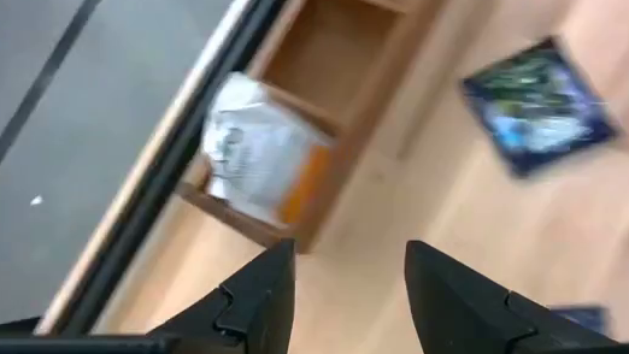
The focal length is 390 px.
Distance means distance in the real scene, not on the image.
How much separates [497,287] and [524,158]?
18.9 cm

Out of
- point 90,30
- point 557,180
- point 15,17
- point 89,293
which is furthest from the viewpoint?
point 15,17

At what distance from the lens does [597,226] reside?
22.3 centimetres

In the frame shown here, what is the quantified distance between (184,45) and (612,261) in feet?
4.510

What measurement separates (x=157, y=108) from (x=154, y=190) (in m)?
1.139

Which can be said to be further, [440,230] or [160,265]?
[160,265]

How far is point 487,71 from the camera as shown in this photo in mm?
254

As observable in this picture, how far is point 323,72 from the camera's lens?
27.9 centimetres

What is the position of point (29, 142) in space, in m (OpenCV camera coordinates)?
(-1.056, -0.126, 1.459)

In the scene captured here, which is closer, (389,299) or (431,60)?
(389,299)

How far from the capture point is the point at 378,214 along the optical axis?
0.257 m

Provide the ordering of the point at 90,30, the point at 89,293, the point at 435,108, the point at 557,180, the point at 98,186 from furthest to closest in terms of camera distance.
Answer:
the point at 90,30 > the point at 98,186 > the point at 89,293 > the point at 435,108 > the point at 557,180

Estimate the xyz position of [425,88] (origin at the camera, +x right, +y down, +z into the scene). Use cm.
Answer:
(7.6, -6.0, 26.6)

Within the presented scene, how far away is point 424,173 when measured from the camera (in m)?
0.255

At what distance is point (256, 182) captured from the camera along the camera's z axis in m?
0.222

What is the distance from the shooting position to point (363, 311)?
9.75 inches

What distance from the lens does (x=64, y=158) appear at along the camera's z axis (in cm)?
140.1

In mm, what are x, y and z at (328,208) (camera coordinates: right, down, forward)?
(9, 21, 254)

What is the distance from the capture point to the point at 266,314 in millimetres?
69

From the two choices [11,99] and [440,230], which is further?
[11,99]

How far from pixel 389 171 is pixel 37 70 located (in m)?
1.716

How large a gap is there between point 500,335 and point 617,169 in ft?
0.744

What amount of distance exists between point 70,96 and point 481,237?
1.597 m
